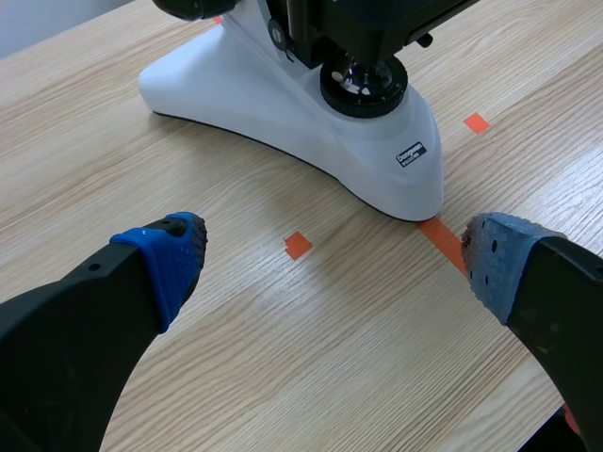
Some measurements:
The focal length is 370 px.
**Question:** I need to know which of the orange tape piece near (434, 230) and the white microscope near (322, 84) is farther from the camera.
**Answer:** The orange tape piece.

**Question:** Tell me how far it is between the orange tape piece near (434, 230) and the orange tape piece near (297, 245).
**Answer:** 115mm.

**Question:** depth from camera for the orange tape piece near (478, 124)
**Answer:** 354mm.

